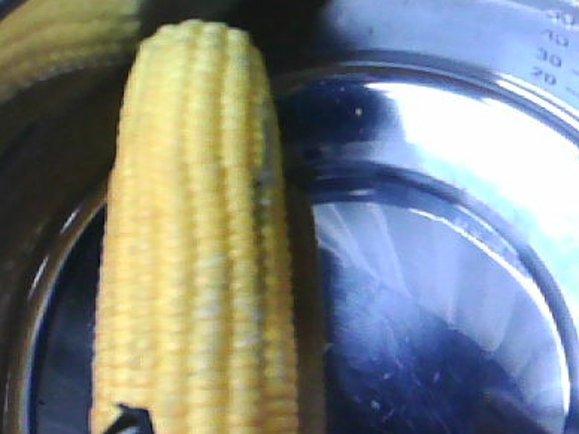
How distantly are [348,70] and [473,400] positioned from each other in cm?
9.8

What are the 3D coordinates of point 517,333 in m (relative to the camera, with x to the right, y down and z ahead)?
(0.065, 0.033, 0.206)

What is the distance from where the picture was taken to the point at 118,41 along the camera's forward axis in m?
0.171

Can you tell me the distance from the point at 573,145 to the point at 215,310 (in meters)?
0.107

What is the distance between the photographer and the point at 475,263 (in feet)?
0.694

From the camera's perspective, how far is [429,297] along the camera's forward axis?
211 mm

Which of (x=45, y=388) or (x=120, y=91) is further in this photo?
(x=45, y=388)

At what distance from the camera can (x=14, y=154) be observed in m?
0.178

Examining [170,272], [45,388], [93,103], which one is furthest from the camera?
[45,388]

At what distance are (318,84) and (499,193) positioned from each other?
0.194 feet

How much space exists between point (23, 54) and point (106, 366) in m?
0.068

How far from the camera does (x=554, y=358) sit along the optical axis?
20.1 centimetres

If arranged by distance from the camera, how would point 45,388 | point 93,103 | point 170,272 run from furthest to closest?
point 45,388, point 93,103, point 170,272

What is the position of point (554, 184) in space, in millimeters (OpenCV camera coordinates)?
(72, -9, 198)

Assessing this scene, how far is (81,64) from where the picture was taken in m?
0.171

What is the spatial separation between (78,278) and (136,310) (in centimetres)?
6.5

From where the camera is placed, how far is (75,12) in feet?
0.520

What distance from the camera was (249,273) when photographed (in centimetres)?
15.7

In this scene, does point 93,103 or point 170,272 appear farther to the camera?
point 93,103

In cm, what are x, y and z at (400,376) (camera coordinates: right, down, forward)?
(3.2, 4.5, 20.5)

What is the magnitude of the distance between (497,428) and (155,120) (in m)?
0.101

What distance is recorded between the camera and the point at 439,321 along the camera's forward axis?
0.209m

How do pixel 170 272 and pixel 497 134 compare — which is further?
pixel 497 134
